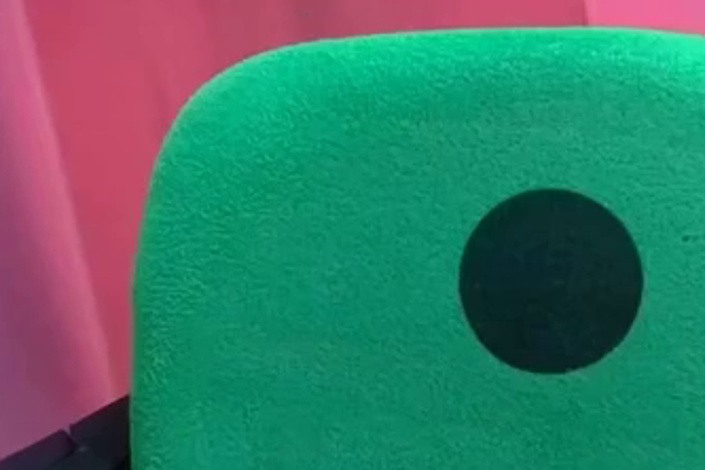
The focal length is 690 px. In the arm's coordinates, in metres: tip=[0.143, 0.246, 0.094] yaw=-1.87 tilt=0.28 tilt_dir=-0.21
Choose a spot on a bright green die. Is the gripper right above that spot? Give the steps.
Bright green die: pixel (523, 348)
Where the gripper would land: (510, 376)
Offset right in the image ≈ -0.002 m
Offset up in the image ≈ 0.014 m
Image right, in the arm's axes = (cos(yaw), sin(yaw)) = (cos(-1.87), sin(-1.87)) = (-0.295, -0.956)
Image up, in the arm's axes = (-sin(yaw), cos(yaw)) = (0.956, -0.295)
Move = offset right × image right + offset up × image up = -0.002 × (-0.295, -0.956) + 0.014 × (0.956, -0.295) = (0.014, -0.002) m
Target = tip + move = (0.143, 0.246) + (0.014, -0.002) = (0.157, 0.244) m
Distance to move = √(0.014² + (-0.002)²) = 0.014 m
Lined up (within 0.02 m)? 0.014 < 0.02, so yes
